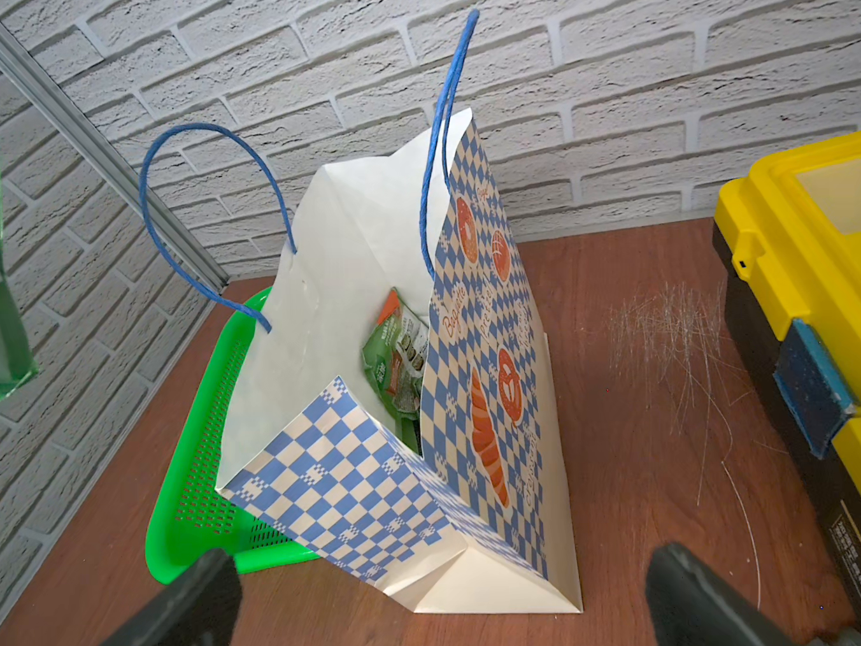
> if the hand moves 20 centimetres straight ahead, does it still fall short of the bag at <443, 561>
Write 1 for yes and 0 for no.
0
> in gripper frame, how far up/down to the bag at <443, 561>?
down by 20.8 centimetres
